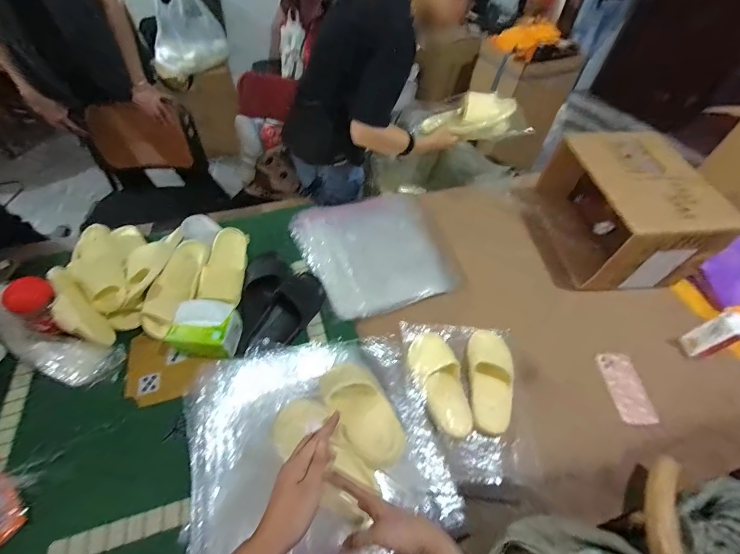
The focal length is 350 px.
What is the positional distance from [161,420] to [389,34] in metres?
1.05

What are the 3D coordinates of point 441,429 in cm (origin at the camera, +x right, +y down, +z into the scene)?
(14.0, 29.9, 67.8)

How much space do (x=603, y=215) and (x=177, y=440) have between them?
1.28m

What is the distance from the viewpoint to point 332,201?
3.782 feet

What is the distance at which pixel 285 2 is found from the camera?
191.4cm

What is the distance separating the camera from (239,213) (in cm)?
105.8

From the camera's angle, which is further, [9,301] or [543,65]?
[543,65]

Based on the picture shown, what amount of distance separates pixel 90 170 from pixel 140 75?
98.1 centimetres

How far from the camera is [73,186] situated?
1.85 m

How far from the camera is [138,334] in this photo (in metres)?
0.82

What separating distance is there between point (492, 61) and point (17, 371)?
7.121 feet

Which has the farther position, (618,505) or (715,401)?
(715,401)

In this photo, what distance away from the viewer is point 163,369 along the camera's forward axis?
2.522ft

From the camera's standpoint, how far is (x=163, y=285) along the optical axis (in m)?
0.80

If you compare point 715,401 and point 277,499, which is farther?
point 715,401

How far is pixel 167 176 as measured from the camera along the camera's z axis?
1518 millimetres

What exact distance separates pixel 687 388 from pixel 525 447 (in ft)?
1.40

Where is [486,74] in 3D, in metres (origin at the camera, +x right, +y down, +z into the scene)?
(0.614, -1.067, 1.822)

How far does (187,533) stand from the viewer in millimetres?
584

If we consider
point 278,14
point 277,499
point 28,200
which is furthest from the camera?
point 278,14

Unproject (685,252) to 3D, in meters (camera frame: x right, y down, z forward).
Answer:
(0.740, -0.057, 0.809)

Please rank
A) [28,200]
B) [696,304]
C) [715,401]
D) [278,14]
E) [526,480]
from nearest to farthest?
[526,480]
[715,401]
[696,304]
[28,200]
[278,14]

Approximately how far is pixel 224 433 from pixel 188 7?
6.370ft
